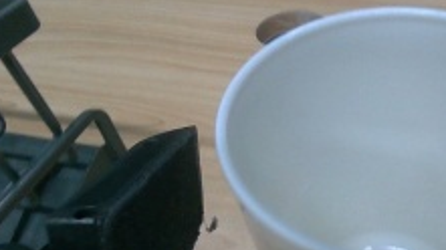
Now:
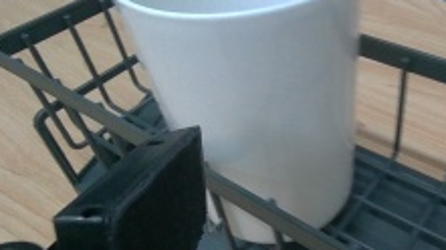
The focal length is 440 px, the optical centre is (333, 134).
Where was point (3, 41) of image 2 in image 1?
out of view
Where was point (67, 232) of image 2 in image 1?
on the gripper
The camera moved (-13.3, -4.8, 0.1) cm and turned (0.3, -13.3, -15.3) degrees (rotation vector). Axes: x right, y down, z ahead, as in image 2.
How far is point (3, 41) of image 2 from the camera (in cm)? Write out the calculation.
Match in image 1: out of view, so can't triangulate
Estimated depth ≈ 18.6 cm
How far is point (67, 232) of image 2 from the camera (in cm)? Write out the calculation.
Match in image 1: it moves with the camera, so can't triangulate
Estimated depth ≈ 6.1 cm
